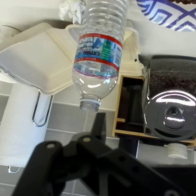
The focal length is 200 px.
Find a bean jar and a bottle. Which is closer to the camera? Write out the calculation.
Bean jar: pixel (177, 73), depth ≈ 44.0 cm
Bottle: pixel (100, 54), depth ≈ 25.4 cm
Depths: 25.4 < 44.0
Closer: bottle
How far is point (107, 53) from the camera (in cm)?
25.8
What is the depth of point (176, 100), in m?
0.425
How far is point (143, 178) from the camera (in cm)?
7.7
